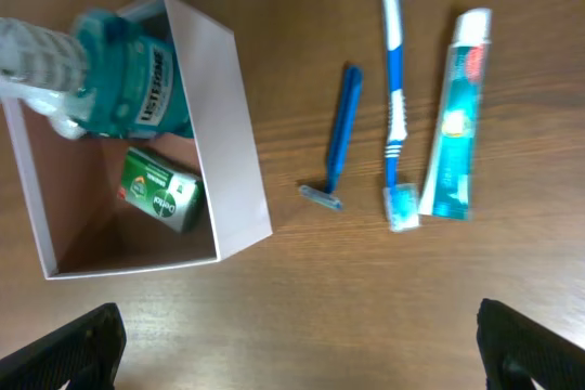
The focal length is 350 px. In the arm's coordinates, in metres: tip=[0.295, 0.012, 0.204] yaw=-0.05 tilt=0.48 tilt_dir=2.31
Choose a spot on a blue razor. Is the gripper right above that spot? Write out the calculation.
Blue razor: pixel (322, 196)
Going straight down, the gripper lands at: (381, 212)
Gap right in the image ≈ -0.051 m
Gap up in the image ≈ 0.011 m
Image right, in the arm's axes = (cos(yaw), sin(yaw)) = (cos(-0.05), sin(-0.05)) = (0.999, -0.050)
Image up, in the arm's axes = (-sin(yaw), cos(yaw)) = (0.050, 0.999)
Move = gap right × image right + gap up × image up = -0.051 × (0.999, -0.050) + 0.011 × (0.050, 0.999) = (-0.050, 0.014) m
New position = tip + move = (0.295, 0.012) + (-0.050, 0.014) = (0.245, 0.026) m
Distance to move = √((-0.050)² + 0.014²) = 0.052 m
Lined up (within 0.02 m)? 0.052 ≥ 0.02, so no
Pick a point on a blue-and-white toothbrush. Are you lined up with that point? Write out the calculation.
Blue-and-white toothbrush: pixel (399, 193)
Going straight down, the gripper lands at: (381, 212)
Gap right in the image ≈ 0.014 m
Gap up in the image ≈ 0.018 m
Image right, in the arm's axes = (cos(yaw), sin(yaw)) = (cos(-0.05), sin(-0.05)) = (0.999, -0.050)
Image up, in the arm's axes = (-sin(yaw), cos(yaw)) = (0.050, 0.999)
Move = gap right × image right + gap up × image up = 0.014 × (0.999, -0.050) + 0.018 × (0.050, 0.999) = (0.015, 0.017) m
New position = tip + move = (0.295, 0.012) + (0.015, 0.017) = (0.310, 0.029) m
Distance to move = √(0.015² + 0.017²) = 0.023 m
Lined up (within 0.02 m)? 0.023 ≥ 0.02, so no
